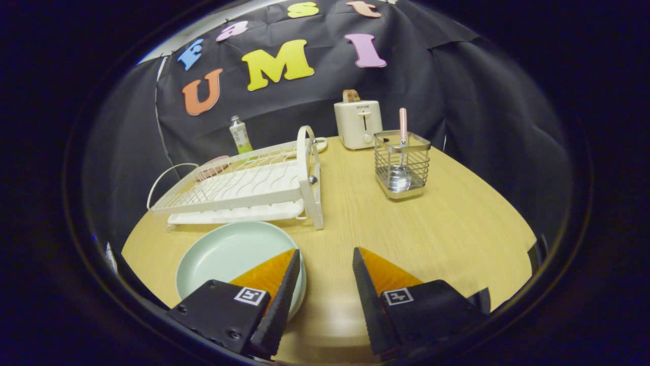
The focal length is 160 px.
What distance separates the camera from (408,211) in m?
0.238

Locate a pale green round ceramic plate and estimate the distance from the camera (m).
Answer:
(231, 256), 0.193 m

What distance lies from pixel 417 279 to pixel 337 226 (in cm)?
16.4

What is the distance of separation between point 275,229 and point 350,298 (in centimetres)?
13.6

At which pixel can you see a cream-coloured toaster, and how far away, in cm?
(357, 123), 44.2 cm

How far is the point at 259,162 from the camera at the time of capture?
0.534 metres

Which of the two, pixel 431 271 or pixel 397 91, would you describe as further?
pixel 397 91

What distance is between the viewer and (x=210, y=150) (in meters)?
0.766

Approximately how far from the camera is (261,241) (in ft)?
0.701

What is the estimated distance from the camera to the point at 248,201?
20.3 centimetres

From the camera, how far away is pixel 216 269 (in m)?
0.171

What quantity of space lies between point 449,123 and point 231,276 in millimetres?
1122

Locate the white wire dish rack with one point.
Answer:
[243,185]

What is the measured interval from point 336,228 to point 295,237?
2.50 inches

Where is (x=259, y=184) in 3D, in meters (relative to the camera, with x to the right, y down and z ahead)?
(-0.170, -0.007, 0.369)

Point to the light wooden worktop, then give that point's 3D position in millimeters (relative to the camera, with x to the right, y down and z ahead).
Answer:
(447,229), at (170, 70, 183)

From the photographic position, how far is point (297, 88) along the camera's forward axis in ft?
2.078

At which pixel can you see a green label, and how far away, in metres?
[240, 135], 0.496 metres

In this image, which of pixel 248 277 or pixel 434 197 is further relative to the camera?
pixel 434 197

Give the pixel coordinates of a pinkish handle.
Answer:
(402,126)

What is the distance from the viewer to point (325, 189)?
337mm

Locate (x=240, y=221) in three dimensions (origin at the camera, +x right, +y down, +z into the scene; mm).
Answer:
(-141, 63, 226)

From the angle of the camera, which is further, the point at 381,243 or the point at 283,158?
the point at 283,158
